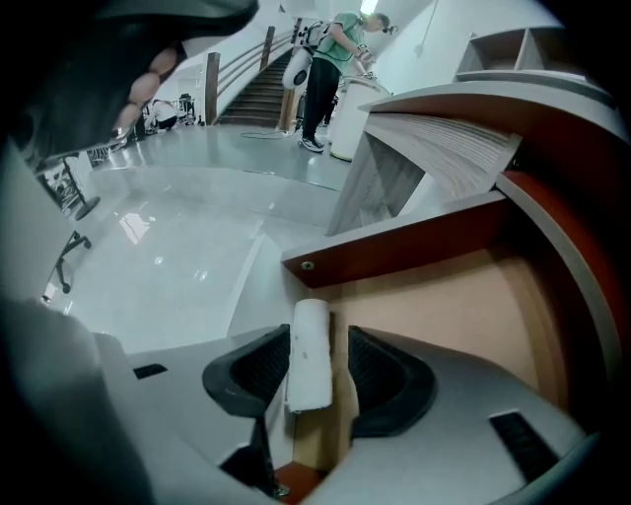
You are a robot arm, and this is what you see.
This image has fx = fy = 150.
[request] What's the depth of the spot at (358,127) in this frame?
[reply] Estimated at 107.2 centimeters.
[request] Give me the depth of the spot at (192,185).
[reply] Looks like 77.4 centimeters.
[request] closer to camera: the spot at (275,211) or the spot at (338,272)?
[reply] Pretty sure it's the spot at (338,272).
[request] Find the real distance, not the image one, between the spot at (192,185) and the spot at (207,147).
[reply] Straight line: 50.2 centimeters.
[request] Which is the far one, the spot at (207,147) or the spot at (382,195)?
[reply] The spot at (207,147) is deeper.
